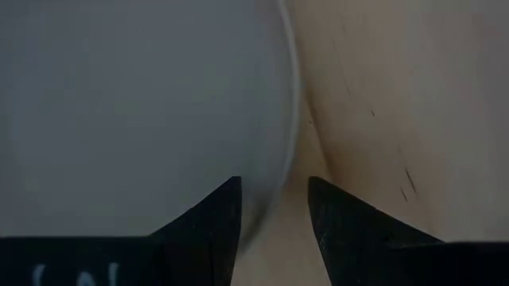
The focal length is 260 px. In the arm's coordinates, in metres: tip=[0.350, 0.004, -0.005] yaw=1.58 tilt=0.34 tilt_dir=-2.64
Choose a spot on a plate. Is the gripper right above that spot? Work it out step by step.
Plate: at (136, 103)
Going straight down, the gripper lands at: (282, 185)
Gap right in the image ~ -0.071 m
Gap up in the image ~ 0.039 m
Image right, in the arm's axes = (cos(yaw), sin(yaw)) = (cos(1.58), sin(1.58)) = (-0.009, 1.000)
Image up, in the arm's axes = (-sin(yaw), cos(yaw)) = (-1.000, -0.009)
Move = gap right * image right + gap up * image up = -0.071 * (-0.009, 1.000) + 0.039 * (-1.000, -0.009) = (-0.038, -0.071) m
Goal = tip + move = (0.350, 0.004) + (-0.038, -0.071) = (0.312, -0.067) m
Distance to move = sqrt((-0.038)**2 + (-0.071)**2) = 0.081 m
Lined up (within 0.02 m)? 0.081 >= 0.02, so no
